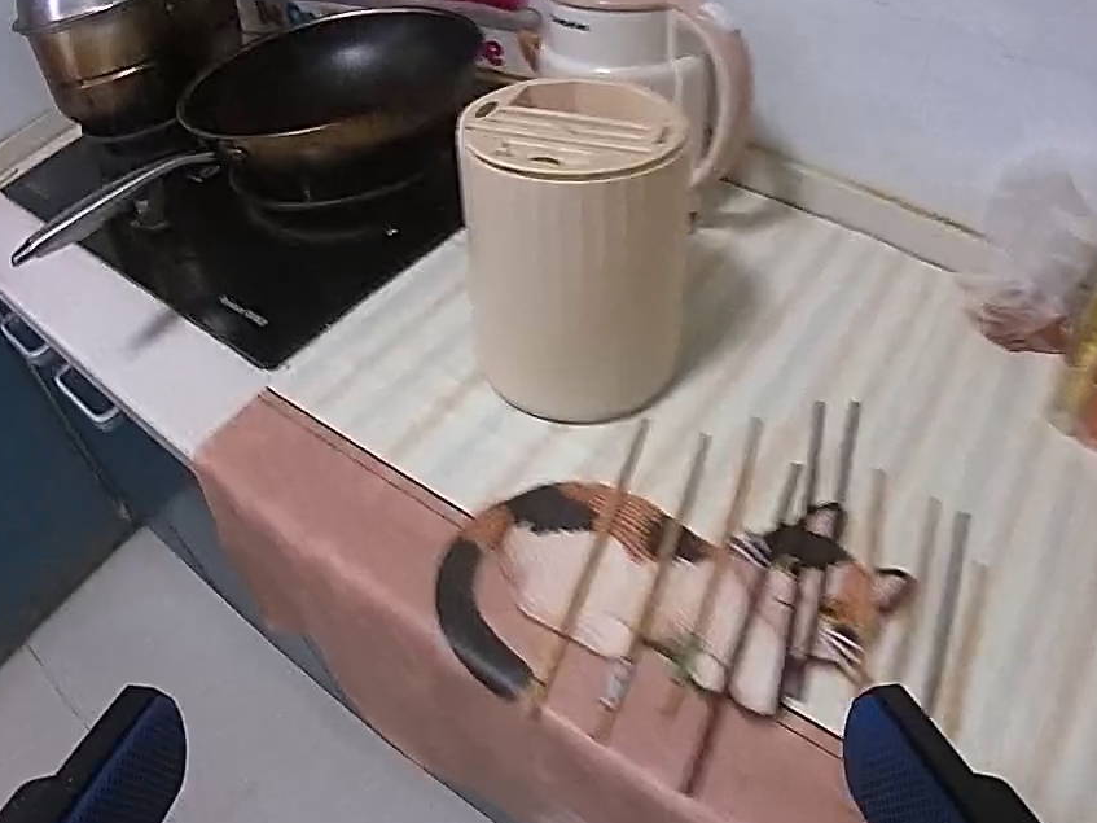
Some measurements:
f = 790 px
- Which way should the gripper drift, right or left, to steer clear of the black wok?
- right
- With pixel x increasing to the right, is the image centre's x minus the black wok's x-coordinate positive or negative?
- positive
